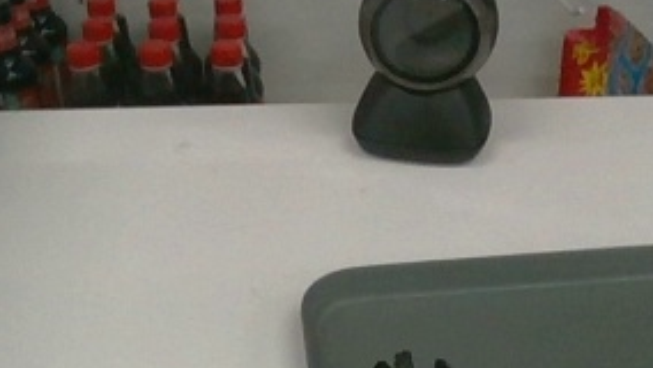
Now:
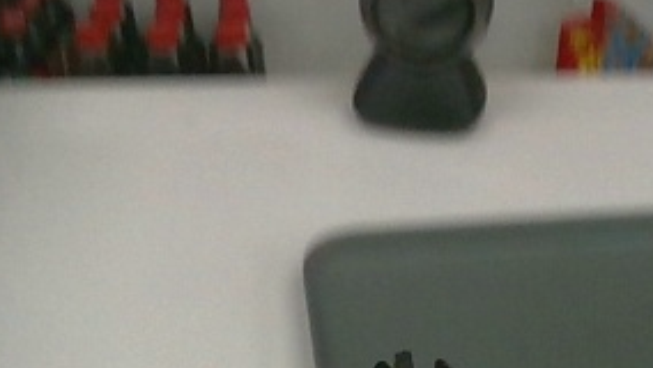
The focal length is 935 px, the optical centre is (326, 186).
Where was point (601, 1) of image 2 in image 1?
[605, 13]
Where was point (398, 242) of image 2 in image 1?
[402, 279]
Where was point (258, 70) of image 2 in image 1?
[255, 87]
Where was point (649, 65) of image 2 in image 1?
out of view
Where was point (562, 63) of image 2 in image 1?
[565, 77]
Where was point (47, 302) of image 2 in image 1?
[33, 347]
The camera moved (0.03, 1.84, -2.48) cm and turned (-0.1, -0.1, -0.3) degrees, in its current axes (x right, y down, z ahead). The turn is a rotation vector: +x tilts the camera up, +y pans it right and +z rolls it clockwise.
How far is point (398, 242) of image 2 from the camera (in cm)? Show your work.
In image 1: (402, 279)
Lens distortion: small
Corrected for the turn = (402, 279) rotated by (0.1, 0.1, 0.3) degrees = (403, 278)
Disparity in y = 278 - 242 = 36 px
Pixels from centre = 278 - 186 = 92 px
Depth = (focal length × move down - pixels from centre × move ahead) / disparity = (935 × 1.84 - 92 × (-2.48)) / 36 = (1720.4 - (-228.16)) / 36 = 1948.56 / 36 = 54.1 cm
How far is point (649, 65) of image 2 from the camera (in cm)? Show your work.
In image 1: out of view, so can't triangulate
Estimated depth ≈ 111.6 cm
